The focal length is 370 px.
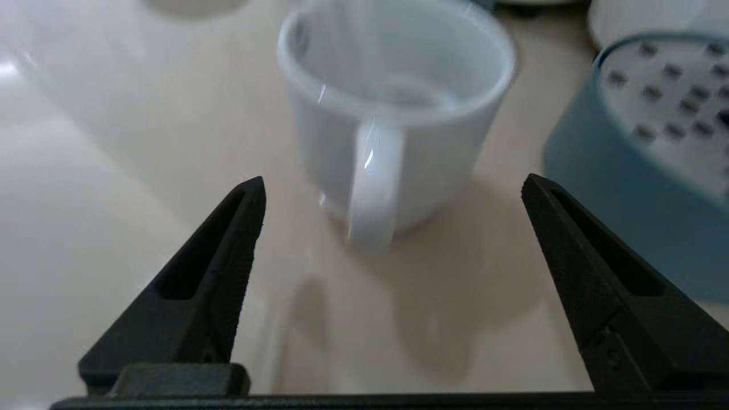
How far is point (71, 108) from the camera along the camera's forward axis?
220 mm

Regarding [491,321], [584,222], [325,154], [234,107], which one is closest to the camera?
[584,222]

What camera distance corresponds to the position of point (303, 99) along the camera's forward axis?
11.8cm

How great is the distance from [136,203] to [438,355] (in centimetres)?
15.6

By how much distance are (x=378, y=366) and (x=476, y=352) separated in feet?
0.126

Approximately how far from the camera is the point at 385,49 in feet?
0.495

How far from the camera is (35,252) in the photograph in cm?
16.1

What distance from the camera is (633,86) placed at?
6.72 inches

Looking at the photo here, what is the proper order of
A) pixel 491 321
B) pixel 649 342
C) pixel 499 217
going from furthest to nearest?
pixel 499 217, pixel 491 321, pixel 649 342

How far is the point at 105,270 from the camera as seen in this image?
0.158 m

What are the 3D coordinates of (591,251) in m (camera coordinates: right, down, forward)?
(0.055, 0.012, 0.090)

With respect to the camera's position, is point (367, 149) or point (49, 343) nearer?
point (367, 149)

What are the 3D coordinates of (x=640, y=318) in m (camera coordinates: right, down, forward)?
(0.053, 0.022, 0.071)

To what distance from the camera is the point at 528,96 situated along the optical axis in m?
0.241

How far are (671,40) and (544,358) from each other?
0.589 feet

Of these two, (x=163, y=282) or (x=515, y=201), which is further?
(x=515, y=201)

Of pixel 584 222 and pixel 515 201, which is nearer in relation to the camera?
pixel 584 222

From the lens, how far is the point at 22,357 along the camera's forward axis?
0.445 ft

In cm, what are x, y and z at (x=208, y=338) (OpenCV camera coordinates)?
(-3.3, 2.8, 7.7)

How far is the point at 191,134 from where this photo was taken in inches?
8.26

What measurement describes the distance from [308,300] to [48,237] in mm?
123

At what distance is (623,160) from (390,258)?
101 millimetres
